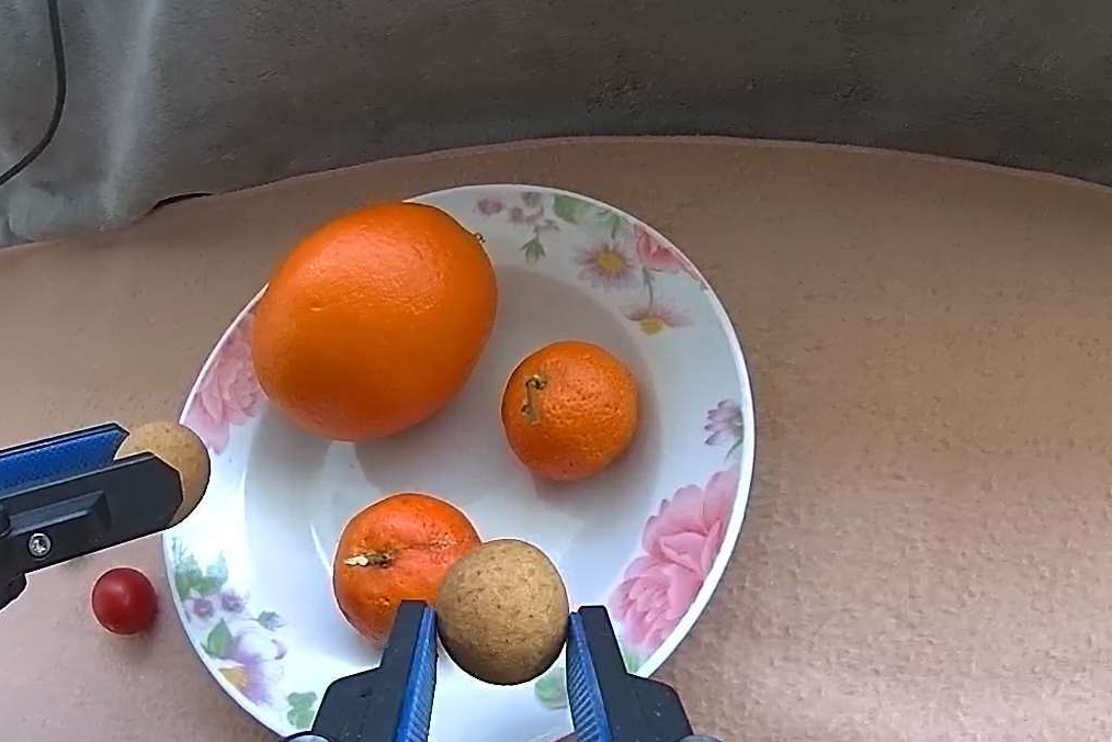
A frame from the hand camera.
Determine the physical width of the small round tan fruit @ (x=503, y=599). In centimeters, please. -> about 2.4cm
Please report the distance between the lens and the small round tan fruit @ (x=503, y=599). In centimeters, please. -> about 11.6cm
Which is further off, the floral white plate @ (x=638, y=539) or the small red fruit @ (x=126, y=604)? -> the small red fruit
